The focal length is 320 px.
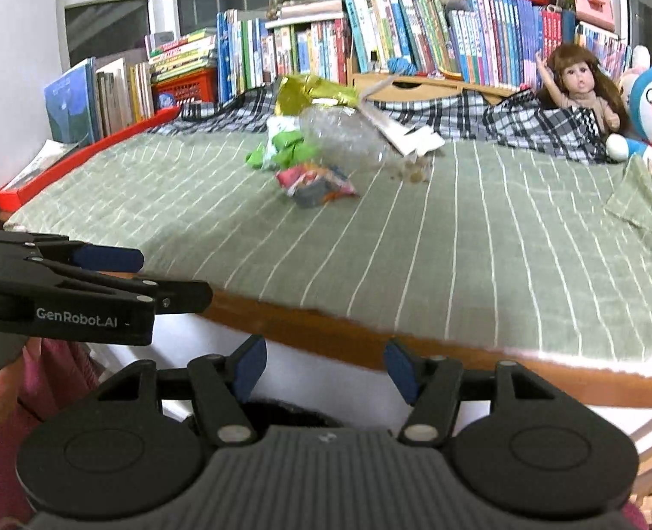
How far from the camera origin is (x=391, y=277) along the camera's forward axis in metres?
0.209

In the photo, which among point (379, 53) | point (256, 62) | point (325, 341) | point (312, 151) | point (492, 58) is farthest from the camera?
point (256, 62)

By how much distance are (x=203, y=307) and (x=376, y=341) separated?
0.102 m

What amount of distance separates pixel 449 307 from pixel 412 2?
2.385 ft

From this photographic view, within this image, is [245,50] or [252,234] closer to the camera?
[252,234]

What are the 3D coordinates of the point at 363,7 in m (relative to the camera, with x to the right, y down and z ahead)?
(0.085, -0.602, 0.567)

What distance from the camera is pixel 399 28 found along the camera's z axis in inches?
22.76

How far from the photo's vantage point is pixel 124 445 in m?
0.045

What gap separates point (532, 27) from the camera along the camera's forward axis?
433mm

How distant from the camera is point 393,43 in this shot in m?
0.604

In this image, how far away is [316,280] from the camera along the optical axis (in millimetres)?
211

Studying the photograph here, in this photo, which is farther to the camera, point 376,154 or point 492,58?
point 492,58

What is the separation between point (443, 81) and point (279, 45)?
1.335ft

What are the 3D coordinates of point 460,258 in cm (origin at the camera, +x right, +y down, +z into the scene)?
(9.9, -0.5, 22.2)

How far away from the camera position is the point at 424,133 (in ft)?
1.277

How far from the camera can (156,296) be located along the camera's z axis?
139 mm

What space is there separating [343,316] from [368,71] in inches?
26.34

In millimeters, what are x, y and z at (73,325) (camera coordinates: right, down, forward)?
(-93, 22, 89)

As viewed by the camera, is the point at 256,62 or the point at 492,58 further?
the point at 256,62

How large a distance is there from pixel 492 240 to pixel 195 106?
0.772 metres

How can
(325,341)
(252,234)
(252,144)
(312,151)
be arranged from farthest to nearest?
(252,144), (312,151), (252,234), (325,341)

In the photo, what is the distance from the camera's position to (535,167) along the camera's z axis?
13.54 inches

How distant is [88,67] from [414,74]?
0.765m
